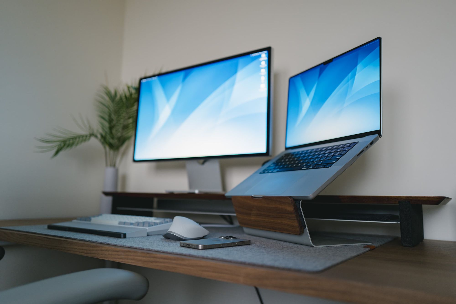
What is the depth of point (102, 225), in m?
0.92
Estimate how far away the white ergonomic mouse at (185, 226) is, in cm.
76.4
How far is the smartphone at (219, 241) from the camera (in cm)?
66.7
